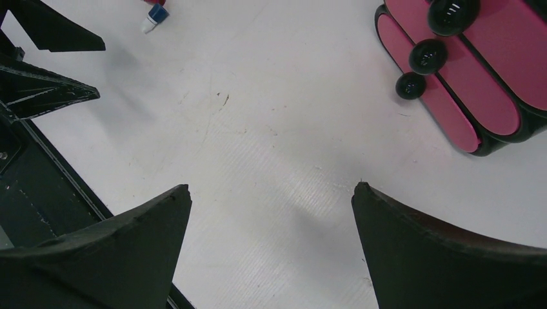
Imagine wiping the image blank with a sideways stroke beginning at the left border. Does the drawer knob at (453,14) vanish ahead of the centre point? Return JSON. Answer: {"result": "no"}
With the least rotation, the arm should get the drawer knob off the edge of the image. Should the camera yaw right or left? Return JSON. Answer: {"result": "left"}
